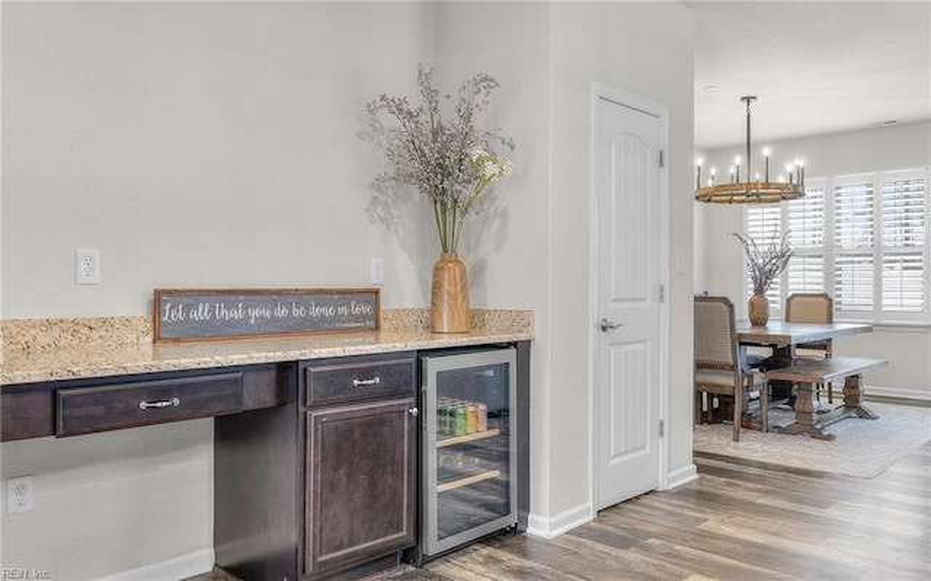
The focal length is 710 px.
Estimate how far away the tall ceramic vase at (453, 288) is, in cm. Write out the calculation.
Edge pixels: (448, 252), (451, 334)
True span ≈ 35.2 cm
Span in pixels = √((451 − 448)² + (334 − 252)²) = 82 px
Distance from the camera = focal length × true span ÷ span in pixels = 710 × 35.2 ÷ 82 = 304.8 cm
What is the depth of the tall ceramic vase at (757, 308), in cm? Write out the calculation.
Edge pixels: (758, 293), (758, 327)
True span ≈ 27.3 cm
Span in pixels = 327 − 293 = 34 px
Distance from the camera = focal length × true span ÷ span in pixels = 710 × 27.3 ÷ 34 = 570.1 cm
